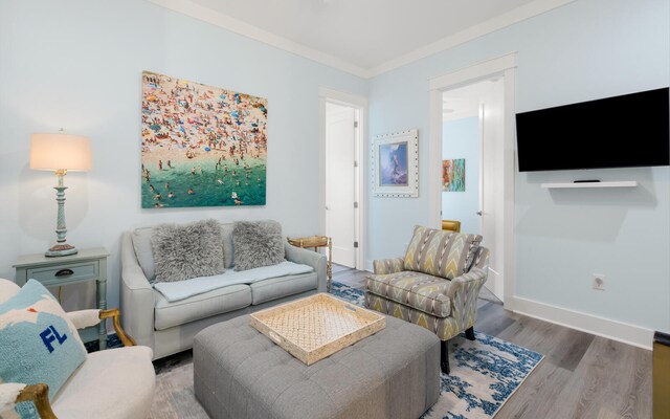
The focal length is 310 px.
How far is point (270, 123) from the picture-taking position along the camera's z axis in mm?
3625

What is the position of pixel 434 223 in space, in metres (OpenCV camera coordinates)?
(1.24, 0.18, 3.86)

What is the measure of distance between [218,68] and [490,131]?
3.24 metres

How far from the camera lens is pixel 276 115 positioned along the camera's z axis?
3.68 meters

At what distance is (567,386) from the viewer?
1951mm

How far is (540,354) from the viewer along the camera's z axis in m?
2.32

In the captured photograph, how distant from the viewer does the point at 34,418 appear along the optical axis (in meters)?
0.97

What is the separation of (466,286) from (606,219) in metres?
1.46

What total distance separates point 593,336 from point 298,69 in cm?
403

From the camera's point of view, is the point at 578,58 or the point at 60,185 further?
the point at 578,58

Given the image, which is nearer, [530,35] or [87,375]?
[87,375]

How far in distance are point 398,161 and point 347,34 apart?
167 cm

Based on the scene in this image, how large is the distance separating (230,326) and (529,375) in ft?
6.40

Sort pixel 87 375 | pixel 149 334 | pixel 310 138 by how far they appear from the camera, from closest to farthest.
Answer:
pixel 87 375, pixel 149 334, pixel 310 138

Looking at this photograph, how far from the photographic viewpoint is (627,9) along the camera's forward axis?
8.15ft

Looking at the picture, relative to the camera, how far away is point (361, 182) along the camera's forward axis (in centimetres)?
467

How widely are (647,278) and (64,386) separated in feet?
12.2

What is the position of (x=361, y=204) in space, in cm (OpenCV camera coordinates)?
(40, -7, 468)

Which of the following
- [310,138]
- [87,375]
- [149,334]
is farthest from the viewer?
[310,138]

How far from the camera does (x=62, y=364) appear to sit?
121 centimetres

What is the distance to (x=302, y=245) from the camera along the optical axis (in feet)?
11.9

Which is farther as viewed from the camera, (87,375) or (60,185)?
(60,185)

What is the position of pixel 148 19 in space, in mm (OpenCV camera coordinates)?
(-1664, -1692, 2775)
